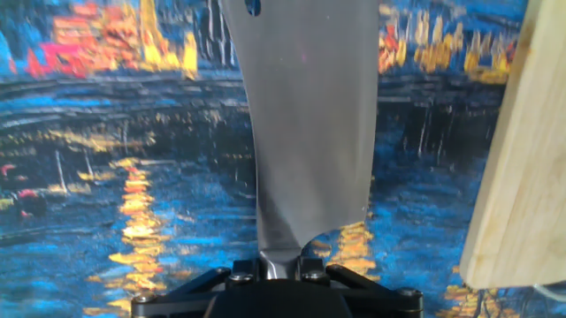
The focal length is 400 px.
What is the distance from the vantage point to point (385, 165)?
26.1 cm

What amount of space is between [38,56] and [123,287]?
150 millimetres

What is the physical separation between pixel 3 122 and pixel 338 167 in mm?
180

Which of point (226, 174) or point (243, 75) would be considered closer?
point (243, 75)

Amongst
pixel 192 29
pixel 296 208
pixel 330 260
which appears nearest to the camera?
pixel 192 29

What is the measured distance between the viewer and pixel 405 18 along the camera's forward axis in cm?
22.6

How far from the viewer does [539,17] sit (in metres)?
0.23

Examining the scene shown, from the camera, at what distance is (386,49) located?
9.01 inches

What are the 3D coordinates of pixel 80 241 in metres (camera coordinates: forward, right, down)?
(0.243, -0.124, 0.052)

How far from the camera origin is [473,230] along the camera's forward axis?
0.945 ft

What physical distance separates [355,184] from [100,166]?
148mm

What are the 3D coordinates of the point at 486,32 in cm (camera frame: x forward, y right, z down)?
(23.7, 11.9, -7.3)

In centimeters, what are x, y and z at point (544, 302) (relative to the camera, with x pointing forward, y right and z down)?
(34.3, 22.2, 12.6)

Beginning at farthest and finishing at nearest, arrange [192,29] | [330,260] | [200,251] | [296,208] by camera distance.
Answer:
[330,260]
[200,251]
[296,208]
[192,29]

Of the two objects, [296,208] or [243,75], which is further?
[296,208]

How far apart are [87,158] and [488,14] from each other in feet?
0.80

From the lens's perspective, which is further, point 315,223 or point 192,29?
point 315,223

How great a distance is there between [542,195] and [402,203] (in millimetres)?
95

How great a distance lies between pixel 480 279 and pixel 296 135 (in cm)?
19.0

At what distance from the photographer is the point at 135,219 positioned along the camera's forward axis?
0.24 meters

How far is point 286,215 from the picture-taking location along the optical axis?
23.6 cm

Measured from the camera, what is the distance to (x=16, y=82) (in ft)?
0.66

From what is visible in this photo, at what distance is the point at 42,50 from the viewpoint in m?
0.20
